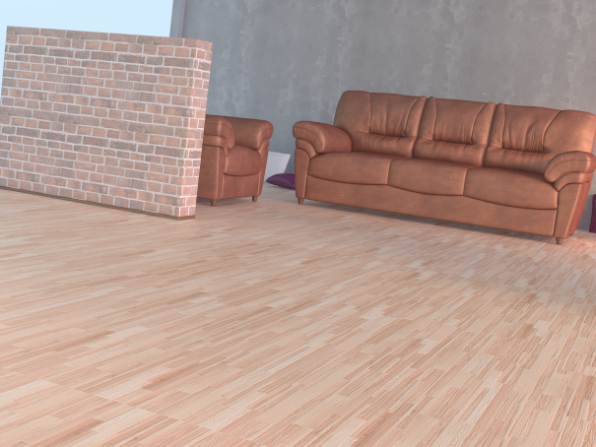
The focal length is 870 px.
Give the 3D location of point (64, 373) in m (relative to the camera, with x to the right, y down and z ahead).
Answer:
(-0.56, 0.36, 2.07)

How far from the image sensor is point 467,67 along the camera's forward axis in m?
8.03

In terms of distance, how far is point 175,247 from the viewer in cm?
410

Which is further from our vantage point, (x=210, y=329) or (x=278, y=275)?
(x=278, y=275)

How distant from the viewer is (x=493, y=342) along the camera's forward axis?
2.99m

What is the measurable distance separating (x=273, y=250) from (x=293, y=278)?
697 millimetres

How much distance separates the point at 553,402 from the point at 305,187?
4.55m

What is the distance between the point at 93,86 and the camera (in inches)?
206

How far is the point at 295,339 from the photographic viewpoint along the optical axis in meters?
2.69

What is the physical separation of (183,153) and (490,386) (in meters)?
2.97

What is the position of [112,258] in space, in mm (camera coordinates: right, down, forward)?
(-776, 148, 3624)

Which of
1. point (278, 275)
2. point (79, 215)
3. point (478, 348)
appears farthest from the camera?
point (79, 215)

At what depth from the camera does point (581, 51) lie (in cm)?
766

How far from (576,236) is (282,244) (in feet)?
10.4

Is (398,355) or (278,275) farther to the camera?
(278,275)

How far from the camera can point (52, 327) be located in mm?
2459

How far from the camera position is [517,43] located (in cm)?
785

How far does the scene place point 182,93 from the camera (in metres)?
5.02

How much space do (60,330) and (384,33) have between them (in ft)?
21.0

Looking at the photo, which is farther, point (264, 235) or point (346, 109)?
point (346, 109)

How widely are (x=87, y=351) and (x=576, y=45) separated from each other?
644cm

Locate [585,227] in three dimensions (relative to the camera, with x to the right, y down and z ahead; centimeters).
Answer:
(241, 3, 760)

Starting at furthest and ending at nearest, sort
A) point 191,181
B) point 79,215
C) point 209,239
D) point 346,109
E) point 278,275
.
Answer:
1. point 346,109
2. point 191,181
3. point 79,215
4. point 209,239
5. point 278,275
